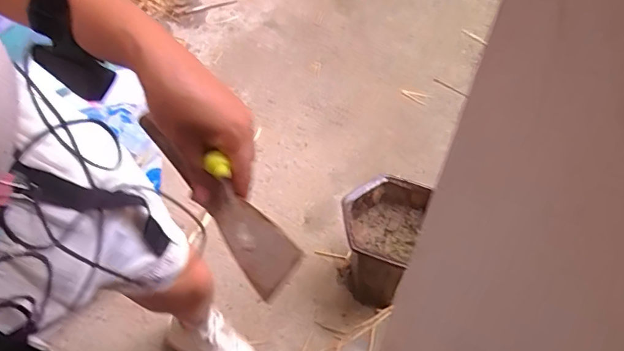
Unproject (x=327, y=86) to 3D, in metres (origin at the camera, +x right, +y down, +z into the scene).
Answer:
(0.060, -0.343, 1.766)

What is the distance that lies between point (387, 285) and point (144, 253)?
0.762m

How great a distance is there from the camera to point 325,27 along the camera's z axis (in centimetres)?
197.2

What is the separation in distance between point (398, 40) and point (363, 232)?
1176 mm

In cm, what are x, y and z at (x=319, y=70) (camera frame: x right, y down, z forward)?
(2.8, -41.4, 182.2)

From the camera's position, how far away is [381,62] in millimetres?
1946

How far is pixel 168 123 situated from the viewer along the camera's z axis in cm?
33.2

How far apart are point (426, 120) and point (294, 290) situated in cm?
77.9

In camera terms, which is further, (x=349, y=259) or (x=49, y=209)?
(x=349, y=259)

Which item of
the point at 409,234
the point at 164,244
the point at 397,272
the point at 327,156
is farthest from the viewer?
the point at 327,156

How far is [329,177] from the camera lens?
1517 mm

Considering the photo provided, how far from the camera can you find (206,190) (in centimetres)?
35.9

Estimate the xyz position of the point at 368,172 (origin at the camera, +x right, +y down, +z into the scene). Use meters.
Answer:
(0.185, -0.011, 1.513)

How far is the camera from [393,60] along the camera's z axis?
193.2cm

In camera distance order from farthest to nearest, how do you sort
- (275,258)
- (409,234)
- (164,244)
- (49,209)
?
(409,234) > (164,244) > (49,209) > (275,258)

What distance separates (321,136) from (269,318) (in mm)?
661

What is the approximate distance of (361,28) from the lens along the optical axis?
2083 millimetres

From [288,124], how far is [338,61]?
14.09 inches

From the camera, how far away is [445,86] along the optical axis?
1772 mm

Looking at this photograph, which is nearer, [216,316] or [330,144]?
[216,316]

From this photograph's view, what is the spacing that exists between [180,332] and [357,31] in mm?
1509

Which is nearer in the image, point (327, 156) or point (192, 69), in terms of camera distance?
point (192, 69)

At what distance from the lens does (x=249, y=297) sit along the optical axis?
49.68 inches
